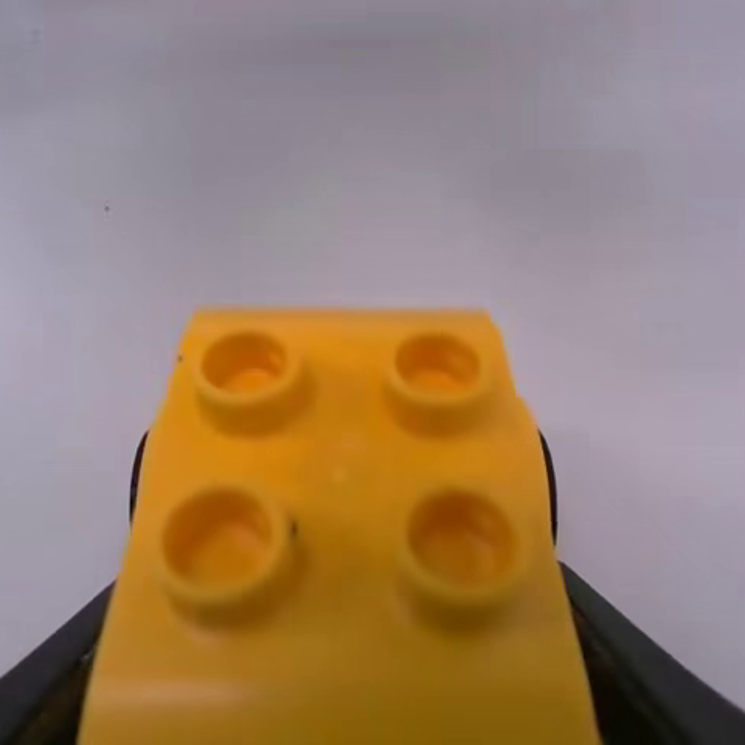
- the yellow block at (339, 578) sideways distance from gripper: Left by 0.001 meters
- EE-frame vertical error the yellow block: Up by 0.029 meters
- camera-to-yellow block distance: 0.060 meters
